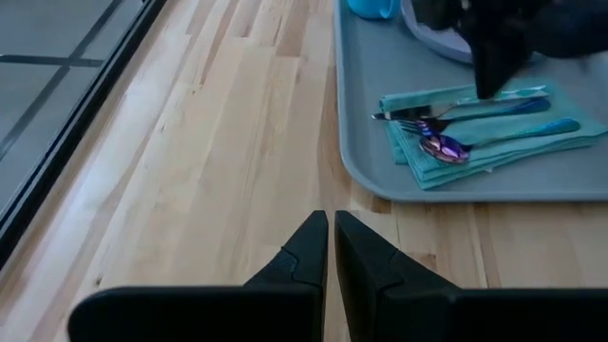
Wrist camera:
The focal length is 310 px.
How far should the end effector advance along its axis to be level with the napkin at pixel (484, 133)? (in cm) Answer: 26.4 cm
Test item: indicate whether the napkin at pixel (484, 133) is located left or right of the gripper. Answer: right
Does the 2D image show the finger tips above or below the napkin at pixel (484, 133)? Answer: below
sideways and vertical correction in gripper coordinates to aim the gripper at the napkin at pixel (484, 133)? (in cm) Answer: 20.2 cm to the right, 2.4 cm down
